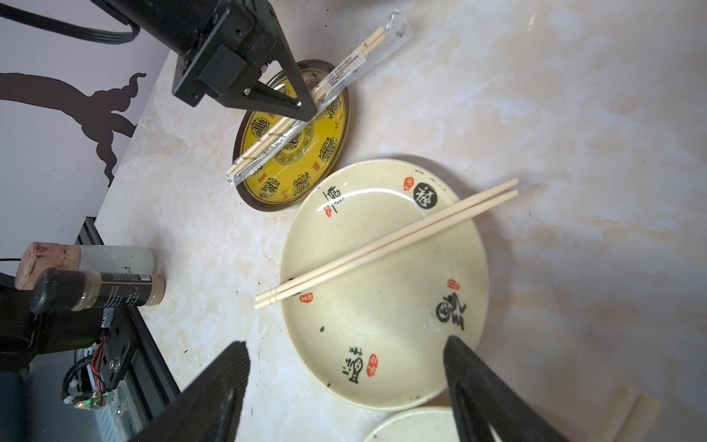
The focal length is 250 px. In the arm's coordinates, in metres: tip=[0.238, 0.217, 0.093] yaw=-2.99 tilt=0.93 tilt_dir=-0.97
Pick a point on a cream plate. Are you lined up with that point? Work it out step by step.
Cream plate: at (371, 324)
Spot straight below the gripper: (407, 336)
Gap right in the picture ≈ -0.024 m
Gap up in the picture ≈ 0.006 m
Picture right, in the arm's axes = (cos(yaw), sin(yaw)) = (cos(-2.99), sin(-2.99)) = (-0.989, -0.151)
Picture up, in the arm's axes = (-sin(yaw), cos(yaw)) = (0.151, -0.989)
Move = gap right * picture right + gap up * picture up = -0.024 * (-0.989, -0.151) + 0.006 * (0.151, -0.989) = (0.025, -0.002) m
New position = tip + move = (0.238, 0.217) + (0.025, -0.002) = (0.263, 0.215) m
Length of the move = sqrt(0.025^2 + (-0.002)^2) = 0.025 m
Lined up (within 0.02 m)? 0.025 >= 0.02, so no
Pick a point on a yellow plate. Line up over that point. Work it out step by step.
Yellow plate: at (305, 160)
Spot straight below the gripper: (407, 336)
Gap right in the picture ≈ -0.088 m
Gap up in the picture ≈ 0.142 m
Picture right, in the arm's axes = (cos(yaw), sin(yaw)) = (cos(-2.99), sin(-2.99)) = (-0.989, -0.151)
Picture up, in the arm's axes = (-sin(yaw), cos(yaw)) = (0.151, -0.989)
Move = gap right * picture right + gap up * picture up = -0.088 * (-0.989, -0.151) + 0.142 * (0.151, -0.989) = (0.108, -0.127) m
New position = tip + move = (0.238, 0.217) + (0.108, -0.127) = (0.346, 0.090) m
Length of the move = sqrt(0.108^2 + (-0.127)^2) = 0.167 m
Already lined up (within 0.02 m)? 0.167 >= 0.02, so no
